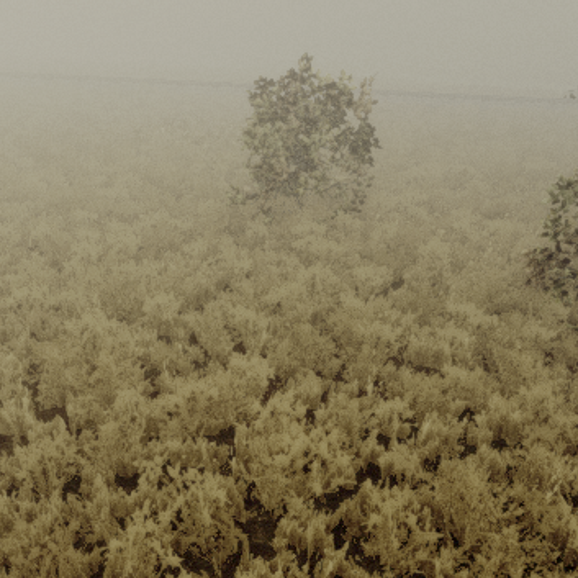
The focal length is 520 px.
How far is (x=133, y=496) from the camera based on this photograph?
4333mm

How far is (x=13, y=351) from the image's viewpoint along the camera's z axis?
5.98 m

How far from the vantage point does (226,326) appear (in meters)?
7.48

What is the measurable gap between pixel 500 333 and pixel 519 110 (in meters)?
29.8

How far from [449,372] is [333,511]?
7.74 feet

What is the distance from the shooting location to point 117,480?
4781 mm

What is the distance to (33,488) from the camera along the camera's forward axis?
460 centimetres

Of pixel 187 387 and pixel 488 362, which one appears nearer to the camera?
pixel 187 387

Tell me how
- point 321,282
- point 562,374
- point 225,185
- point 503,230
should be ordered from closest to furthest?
point 562,374 → point 321,282 → point 503,230 → point 225,185

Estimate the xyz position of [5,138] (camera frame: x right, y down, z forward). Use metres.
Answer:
(-9.14, -4.85, 16.18)

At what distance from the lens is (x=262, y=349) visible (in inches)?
274

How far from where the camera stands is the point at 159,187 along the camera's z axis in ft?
41.0

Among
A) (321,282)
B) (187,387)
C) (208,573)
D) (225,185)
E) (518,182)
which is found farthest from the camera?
(518,182)

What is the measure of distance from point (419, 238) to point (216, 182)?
5.49 m

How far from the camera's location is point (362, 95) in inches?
396

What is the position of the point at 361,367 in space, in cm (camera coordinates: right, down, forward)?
(83, 92, 628)

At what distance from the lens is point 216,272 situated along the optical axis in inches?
332

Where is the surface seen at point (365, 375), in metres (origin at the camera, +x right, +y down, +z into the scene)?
(0.88, 1.01, 6.22)

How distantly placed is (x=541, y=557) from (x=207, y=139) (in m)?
15.6

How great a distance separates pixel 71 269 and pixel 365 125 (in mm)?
6420

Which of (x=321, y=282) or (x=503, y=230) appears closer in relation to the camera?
(x=321, y=282)

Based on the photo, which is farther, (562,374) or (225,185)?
(225,185)

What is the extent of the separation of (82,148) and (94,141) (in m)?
0.59
